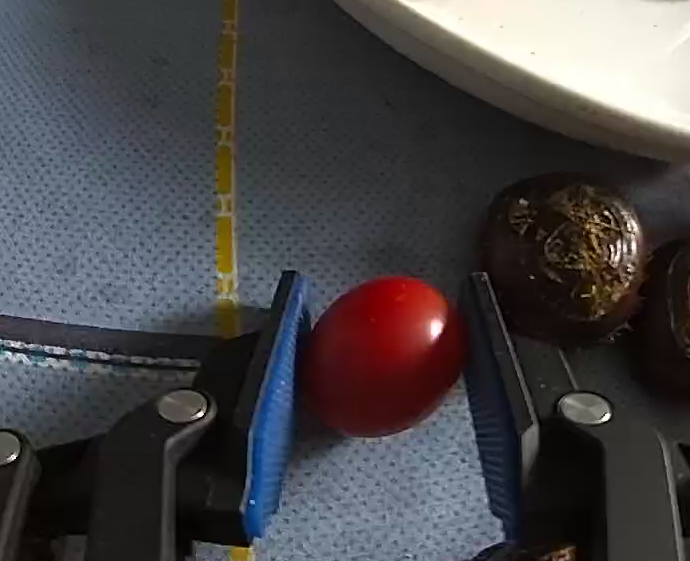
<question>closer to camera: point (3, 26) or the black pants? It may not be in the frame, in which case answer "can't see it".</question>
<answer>can't see it</answer>
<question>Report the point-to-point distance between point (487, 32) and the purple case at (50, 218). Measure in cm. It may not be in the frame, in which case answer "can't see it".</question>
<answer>can't see it</answer>
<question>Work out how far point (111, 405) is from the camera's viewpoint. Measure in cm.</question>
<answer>11.6 cm</answer>
